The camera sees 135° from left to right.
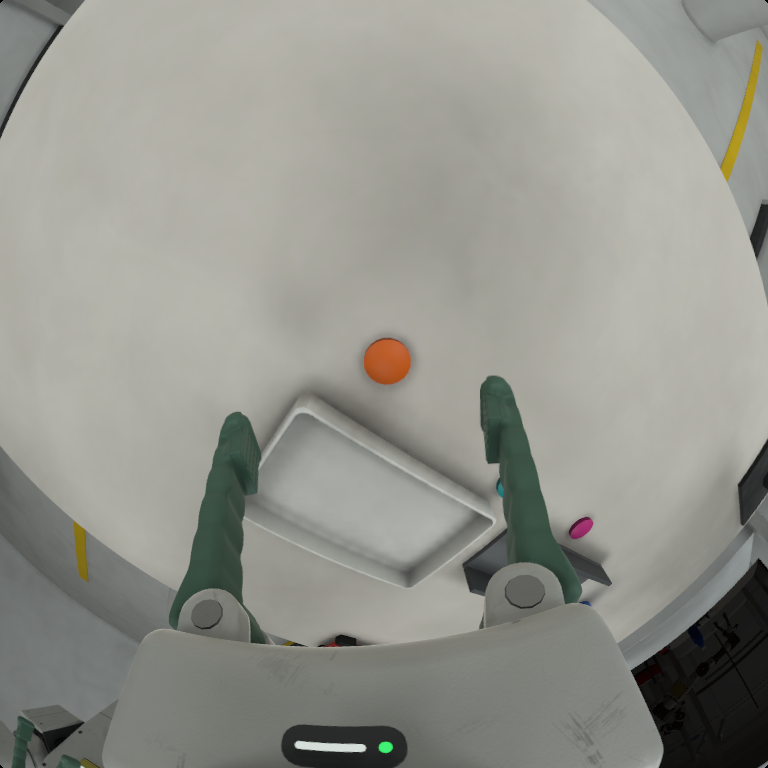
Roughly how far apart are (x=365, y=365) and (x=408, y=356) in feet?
0.108

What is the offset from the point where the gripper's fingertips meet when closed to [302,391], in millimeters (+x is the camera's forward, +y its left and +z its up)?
(82, 56, 14)

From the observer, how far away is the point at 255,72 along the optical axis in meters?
0.156

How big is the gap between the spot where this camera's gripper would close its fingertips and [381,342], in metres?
0.081

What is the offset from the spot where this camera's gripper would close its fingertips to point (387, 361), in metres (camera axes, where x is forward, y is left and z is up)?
(0.065, -0.013, 0.036)

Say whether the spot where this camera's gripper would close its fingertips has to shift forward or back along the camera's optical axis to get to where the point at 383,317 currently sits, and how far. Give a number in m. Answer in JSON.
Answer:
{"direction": "forward", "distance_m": 0.063}

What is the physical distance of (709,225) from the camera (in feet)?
0.672

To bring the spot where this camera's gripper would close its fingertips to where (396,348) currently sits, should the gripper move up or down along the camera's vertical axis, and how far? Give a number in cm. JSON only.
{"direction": "up", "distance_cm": 4.6}

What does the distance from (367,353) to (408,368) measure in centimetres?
3.3

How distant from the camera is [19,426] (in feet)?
0.838

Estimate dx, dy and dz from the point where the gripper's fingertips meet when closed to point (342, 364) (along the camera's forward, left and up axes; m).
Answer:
(0.075, 0.022, 0.035)

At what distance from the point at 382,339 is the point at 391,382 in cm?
3.4

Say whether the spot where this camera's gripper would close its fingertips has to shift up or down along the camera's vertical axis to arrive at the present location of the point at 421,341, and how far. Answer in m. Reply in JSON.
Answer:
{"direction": "up", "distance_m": 0.052}

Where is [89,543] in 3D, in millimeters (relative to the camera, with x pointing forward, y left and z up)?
(1547, 2254, -1220)

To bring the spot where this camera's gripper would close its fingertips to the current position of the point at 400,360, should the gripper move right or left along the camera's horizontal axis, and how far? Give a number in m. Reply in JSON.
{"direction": "right", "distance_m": 0.022}

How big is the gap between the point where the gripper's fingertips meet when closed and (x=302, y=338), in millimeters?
100

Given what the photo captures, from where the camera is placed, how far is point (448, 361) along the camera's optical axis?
0.254 metres

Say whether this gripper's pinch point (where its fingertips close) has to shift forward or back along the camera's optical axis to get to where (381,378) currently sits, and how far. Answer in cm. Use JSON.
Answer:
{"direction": "forward", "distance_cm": 7.2}

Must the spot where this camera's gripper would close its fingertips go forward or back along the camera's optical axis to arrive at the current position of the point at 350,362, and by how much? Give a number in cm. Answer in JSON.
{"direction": "forward", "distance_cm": 7.5}

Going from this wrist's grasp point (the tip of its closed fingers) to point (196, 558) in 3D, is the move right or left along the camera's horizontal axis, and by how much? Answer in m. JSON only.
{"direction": "left", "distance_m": 0.048}
